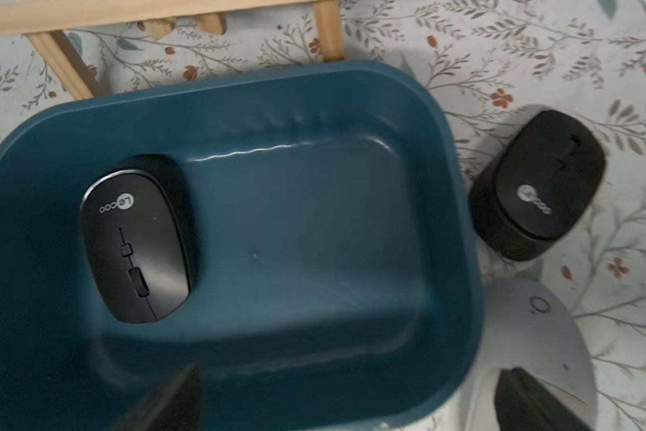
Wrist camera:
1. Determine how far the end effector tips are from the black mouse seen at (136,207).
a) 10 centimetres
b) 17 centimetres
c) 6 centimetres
b)
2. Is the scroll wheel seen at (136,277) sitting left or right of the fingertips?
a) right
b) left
b)
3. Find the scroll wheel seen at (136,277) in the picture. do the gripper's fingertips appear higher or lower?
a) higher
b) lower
b)
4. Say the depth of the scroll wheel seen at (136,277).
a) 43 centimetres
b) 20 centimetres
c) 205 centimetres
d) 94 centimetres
b)
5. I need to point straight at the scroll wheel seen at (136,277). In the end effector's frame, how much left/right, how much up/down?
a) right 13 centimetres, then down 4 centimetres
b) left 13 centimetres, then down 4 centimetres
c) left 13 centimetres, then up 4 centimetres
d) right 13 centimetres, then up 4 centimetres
b)
